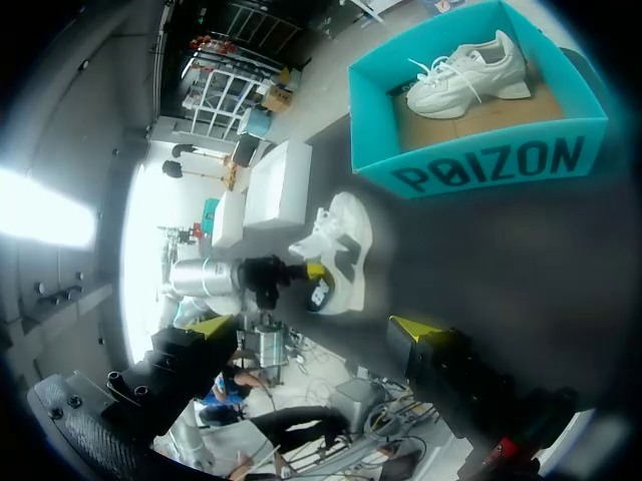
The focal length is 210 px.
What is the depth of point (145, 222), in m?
3.44
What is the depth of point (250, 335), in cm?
206.6
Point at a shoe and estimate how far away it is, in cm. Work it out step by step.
Position in the image: (339, 241)
Edge pixels: (321, 210), (354, 310)
Apparent size = √((354 - 321)² + (310 - 210)²) = 105 px
Actual size ≈ 24.4 cm
Distance = focal length · actual size / apparent size = 210 · 24.4 / 105 = 48.8 cm
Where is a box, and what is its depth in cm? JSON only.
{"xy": [277, 100], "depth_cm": 268.8}
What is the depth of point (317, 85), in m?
2.27
